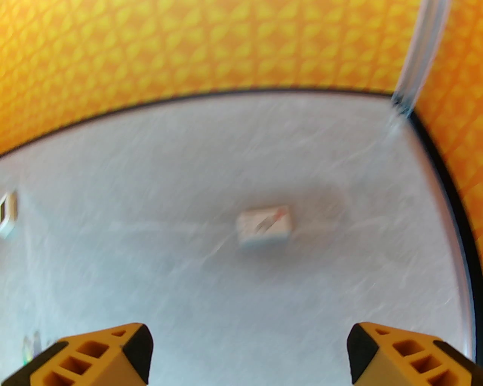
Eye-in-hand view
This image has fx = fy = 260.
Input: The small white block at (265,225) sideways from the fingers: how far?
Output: 2.1 cm to the right
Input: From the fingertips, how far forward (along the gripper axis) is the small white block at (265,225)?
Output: ~18.1 cm
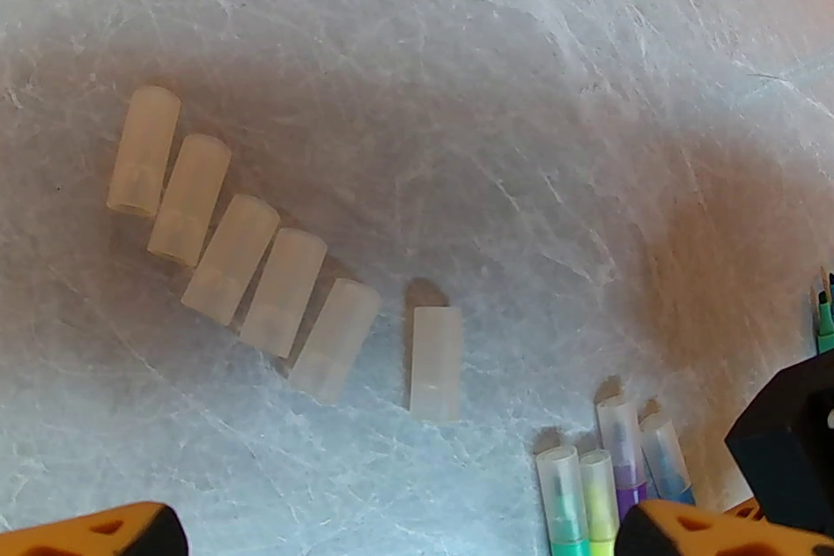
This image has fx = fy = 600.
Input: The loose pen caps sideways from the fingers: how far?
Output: 3.1 cm to the left
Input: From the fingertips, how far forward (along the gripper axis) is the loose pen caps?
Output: ~8.9 cm
